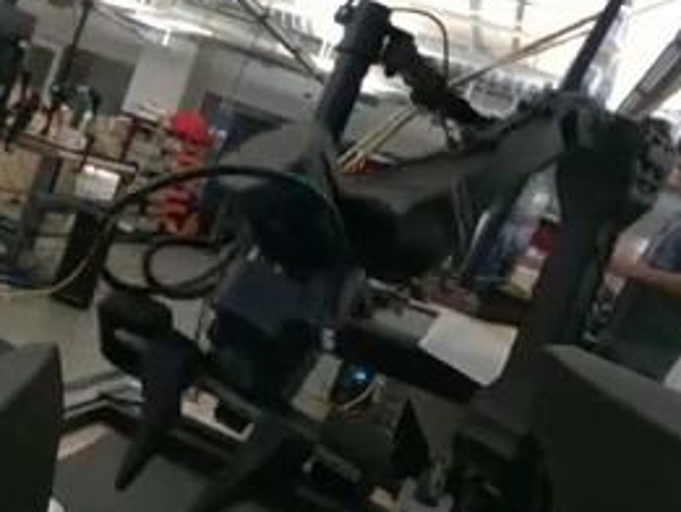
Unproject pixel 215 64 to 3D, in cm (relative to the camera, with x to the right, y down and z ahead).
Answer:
(-68.6, -103.8, 450.2)

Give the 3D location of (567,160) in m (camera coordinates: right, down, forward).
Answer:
(0.166, -0.071, 0.655)

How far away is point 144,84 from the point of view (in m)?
4.488

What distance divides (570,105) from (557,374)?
51.2 cm

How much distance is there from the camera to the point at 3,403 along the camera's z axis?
0.082 m

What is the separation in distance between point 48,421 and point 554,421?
6.0 cm

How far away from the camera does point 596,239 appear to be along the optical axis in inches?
26.08

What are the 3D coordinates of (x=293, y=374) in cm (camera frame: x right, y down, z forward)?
(-2.7, 6.3, 45.5)

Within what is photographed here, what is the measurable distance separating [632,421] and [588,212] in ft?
1.942

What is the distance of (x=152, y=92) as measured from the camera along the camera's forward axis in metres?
4.494

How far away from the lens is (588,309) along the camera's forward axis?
2.229 ft

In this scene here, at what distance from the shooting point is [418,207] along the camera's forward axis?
48.7 centimetres

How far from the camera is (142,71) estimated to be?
4483 mm

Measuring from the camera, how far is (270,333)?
0.441 meters

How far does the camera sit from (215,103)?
451.1 centimetres

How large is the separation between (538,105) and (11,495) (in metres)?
0.528
